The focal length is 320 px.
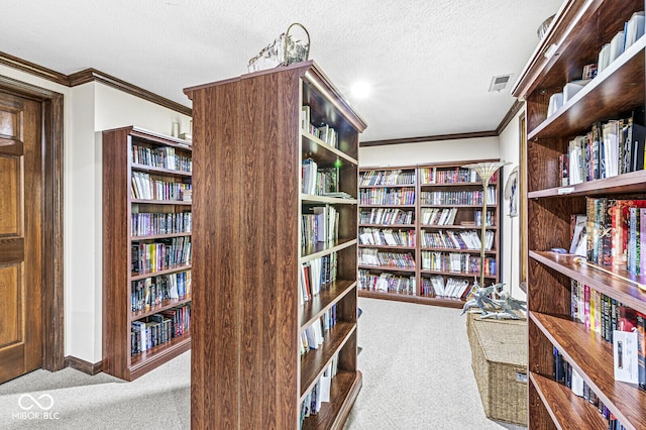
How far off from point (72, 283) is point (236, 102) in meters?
2.29

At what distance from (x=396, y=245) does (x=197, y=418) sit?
354 centimetres

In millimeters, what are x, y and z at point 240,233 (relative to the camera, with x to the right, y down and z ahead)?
(-367, 83, 1417)

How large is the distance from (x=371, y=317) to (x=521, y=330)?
1.77 metres

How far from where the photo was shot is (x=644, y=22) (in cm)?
78

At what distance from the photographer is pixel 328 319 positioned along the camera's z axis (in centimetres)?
212

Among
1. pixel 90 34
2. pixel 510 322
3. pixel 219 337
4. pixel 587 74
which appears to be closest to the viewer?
pixel 587 74

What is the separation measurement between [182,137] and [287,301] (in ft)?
8.48

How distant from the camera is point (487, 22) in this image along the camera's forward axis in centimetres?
180

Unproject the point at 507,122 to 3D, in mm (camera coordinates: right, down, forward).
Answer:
(2108, -1057, 3637)

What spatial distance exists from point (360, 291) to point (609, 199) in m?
3.85

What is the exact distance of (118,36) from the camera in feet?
6.43

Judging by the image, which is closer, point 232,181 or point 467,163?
point 232,181

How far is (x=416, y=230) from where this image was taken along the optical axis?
445cm

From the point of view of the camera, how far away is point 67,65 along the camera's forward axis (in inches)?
92.7

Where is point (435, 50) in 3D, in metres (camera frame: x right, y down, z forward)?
(0.75, -1.09, 2.11)

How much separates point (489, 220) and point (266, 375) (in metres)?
3.75

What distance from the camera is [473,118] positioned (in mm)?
3674

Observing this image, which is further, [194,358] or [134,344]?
[134,344]

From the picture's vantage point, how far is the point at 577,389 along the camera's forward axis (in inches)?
49.2

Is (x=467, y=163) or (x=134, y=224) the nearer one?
(x=134, y=224)

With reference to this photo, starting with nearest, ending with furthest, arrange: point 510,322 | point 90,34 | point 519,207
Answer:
1. point 90,34
2. point 510,322
3. point 519,207

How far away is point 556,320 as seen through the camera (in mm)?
1315
